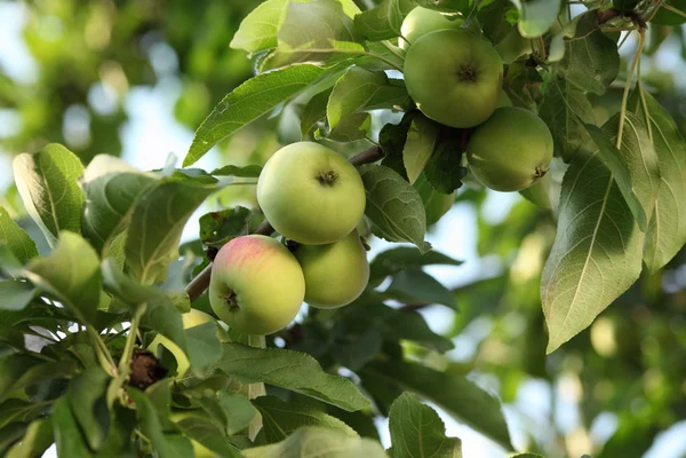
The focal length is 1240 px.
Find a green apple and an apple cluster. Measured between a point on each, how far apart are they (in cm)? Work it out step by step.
Green apple: pixel (311, 194), depth ~ 62.7 cm
Apple cluster: pixel (308, 261), depth ~ 66.0 cm
Gap across the image ~ 3.5 cm
Depth gap = 66.0 - 62.7 = 3.3 cm
Distance = sqrt(gap across the image**2 + depth gap**2) = sqrt(3.5**2 + 3.3**2) = 4.8 cm
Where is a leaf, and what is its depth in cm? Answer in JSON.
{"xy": [589, 250], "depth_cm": 67.7}
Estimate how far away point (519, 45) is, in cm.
67.2
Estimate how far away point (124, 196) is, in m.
0.57
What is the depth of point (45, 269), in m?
0.54
